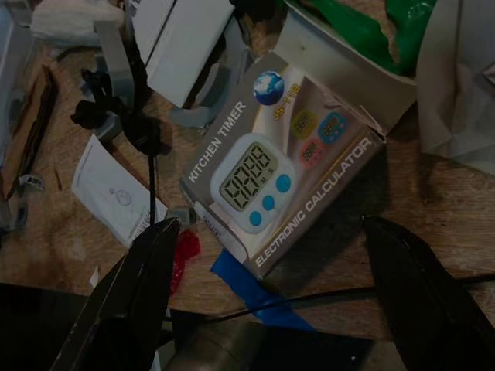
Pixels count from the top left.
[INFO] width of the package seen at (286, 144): 3in.
